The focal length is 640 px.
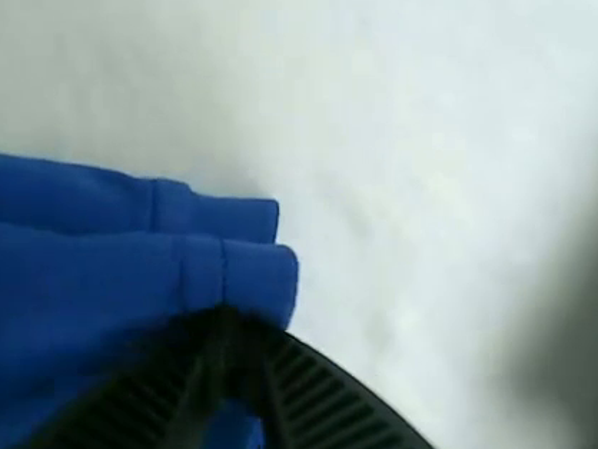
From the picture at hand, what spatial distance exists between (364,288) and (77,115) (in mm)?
67

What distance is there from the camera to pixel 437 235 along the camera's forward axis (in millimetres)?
132

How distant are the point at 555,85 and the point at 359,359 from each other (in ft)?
0.220

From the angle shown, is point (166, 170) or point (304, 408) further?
point (166, 170)

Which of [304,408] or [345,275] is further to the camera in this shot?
[345,275]

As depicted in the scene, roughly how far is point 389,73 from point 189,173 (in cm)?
4.3

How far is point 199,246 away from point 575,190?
0.075 m

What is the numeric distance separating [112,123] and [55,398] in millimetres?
56

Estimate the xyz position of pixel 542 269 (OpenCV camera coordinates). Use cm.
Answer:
(5.0, 0.9, 13.4)

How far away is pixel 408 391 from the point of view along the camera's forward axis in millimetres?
139

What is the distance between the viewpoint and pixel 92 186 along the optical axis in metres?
0.121

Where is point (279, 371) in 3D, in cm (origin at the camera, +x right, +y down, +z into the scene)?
(-0.3, 2.5, 11.1)

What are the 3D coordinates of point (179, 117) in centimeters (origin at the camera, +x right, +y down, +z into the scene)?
(-2.3, -2.1, 12.5)

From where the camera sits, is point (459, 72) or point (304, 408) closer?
point (304, 408)

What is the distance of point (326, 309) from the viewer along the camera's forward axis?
135 millimetres

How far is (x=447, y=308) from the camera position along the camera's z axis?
0.135 meters

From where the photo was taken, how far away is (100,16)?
12.1 centimetres

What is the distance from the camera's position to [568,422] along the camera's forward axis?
142mm

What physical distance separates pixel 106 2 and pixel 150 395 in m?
0.072

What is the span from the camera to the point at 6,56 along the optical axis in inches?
4.78

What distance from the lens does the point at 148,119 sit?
0.125m
